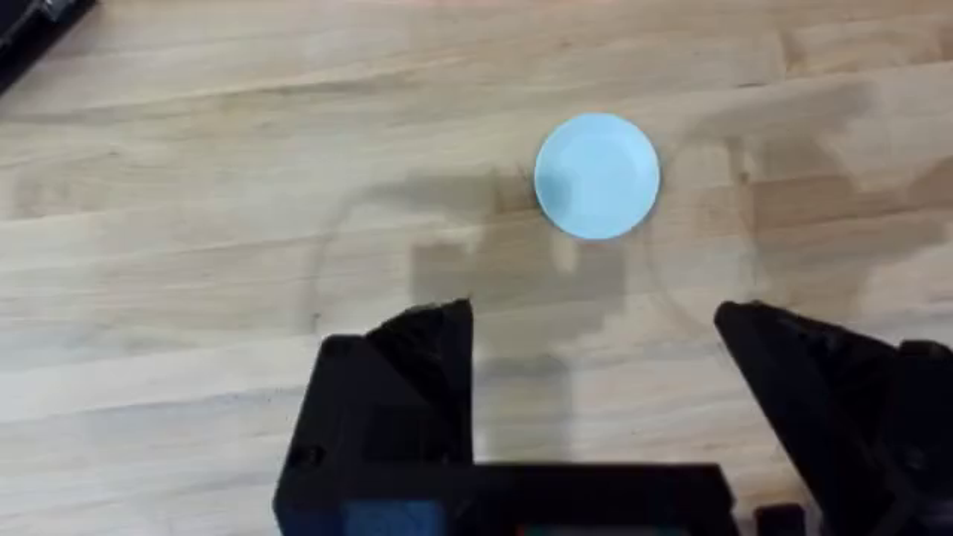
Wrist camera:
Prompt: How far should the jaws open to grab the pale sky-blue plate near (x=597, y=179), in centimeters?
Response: 11.4 cm

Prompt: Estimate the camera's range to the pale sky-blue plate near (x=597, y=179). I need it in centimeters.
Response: Roughly 50.2 cm.

